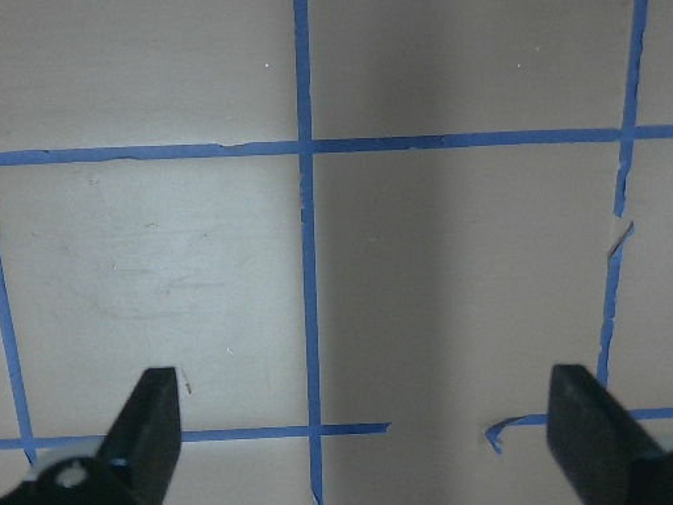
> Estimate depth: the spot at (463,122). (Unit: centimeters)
~44.9 centimeters
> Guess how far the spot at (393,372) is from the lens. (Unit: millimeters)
~508 millimeters
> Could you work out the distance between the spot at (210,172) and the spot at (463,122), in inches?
~7.4 inches
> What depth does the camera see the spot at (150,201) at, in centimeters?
~45.4 centimeters
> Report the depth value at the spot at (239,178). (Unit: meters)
~0.452 meters
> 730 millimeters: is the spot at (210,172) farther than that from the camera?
no
